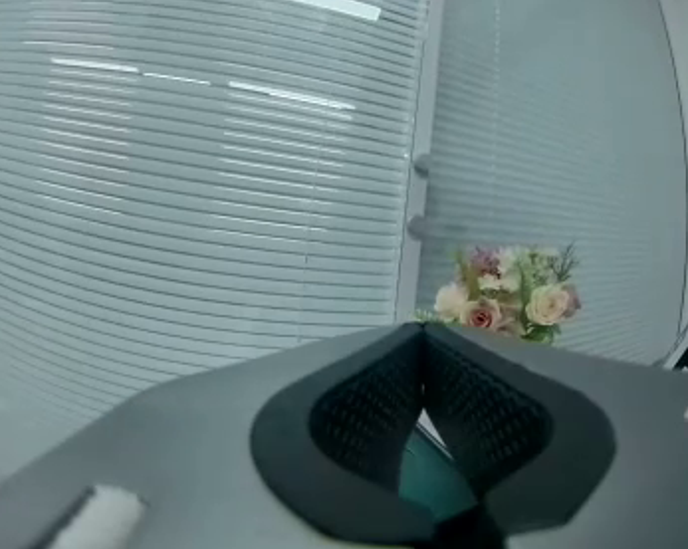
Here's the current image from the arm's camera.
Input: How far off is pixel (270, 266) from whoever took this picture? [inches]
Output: 20.0 inches.
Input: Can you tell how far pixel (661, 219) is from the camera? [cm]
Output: 60.9 centimeters.
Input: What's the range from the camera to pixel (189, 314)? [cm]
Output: 50.9 centimeters.
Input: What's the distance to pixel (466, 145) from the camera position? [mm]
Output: 499 millimeters.
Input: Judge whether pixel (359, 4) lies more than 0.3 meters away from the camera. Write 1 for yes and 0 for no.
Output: 1
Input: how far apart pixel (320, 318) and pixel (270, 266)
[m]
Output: 0.118 meters.
